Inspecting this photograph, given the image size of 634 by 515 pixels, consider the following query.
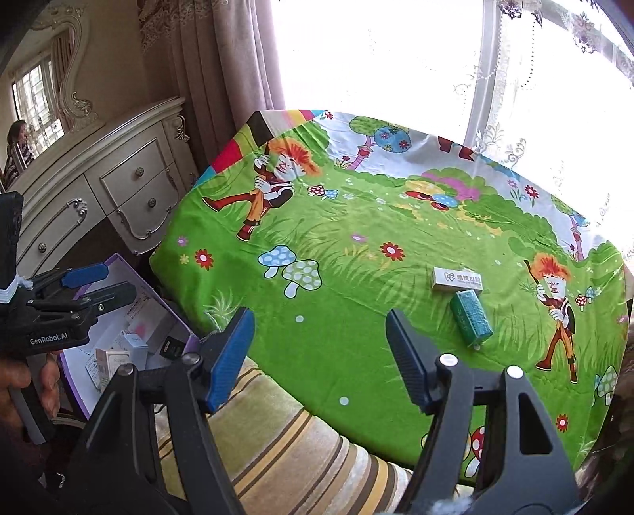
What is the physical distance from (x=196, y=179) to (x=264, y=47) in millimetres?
483

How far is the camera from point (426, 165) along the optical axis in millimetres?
535

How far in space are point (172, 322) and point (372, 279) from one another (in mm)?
360

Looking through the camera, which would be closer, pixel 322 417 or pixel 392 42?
pixel 322 417

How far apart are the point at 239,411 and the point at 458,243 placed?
395 millimetres

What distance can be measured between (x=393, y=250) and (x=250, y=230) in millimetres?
236

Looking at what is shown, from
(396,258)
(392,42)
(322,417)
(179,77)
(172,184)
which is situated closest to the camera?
(322,417)

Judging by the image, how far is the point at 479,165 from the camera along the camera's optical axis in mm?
486

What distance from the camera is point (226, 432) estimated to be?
0.478 feet

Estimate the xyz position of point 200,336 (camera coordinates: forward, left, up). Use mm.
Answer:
(280, 161, -120)

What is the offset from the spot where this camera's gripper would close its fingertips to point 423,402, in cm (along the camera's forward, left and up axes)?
(-6.7, -3.2, -1.4)

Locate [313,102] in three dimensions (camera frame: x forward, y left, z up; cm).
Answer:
(69.0, 2.4, 46.1)

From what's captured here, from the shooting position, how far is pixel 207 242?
1.173ft

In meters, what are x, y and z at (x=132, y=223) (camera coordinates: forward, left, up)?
(0.556, 0.555, 0.066)

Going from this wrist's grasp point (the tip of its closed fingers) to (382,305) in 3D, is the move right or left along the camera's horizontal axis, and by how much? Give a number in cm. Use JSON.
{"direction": "right", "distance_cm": 7.7}

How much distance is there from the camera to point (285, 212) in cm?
42.7

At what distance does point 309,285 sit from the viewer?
32.1 centimetres

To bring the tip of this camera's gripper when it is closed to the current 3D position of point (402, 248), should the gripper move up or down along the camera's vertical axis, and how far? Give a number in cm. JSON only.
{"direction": "up", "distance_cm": 3.3}

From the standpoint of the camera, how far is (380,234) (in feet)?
1.271

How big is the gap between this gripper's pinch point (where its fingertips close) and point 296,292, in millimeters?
188

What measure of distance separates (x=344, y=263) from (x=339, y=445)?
0.239 meters

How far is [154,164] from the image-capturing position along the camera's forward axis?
571mm

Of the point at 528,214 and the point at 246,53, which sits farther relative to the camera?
the point at 246,53

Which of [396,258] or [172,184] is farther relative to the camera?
[172,184]

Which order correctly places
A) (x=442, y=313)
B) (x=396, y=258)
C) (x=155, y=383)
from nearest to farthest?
(x=155, y=383) < (x=442, y=313) < (x=396, y=258)

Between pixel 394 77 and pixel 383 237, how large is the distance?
0.480 m

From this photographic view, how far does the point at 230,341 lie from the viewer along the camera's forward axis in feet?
0.289
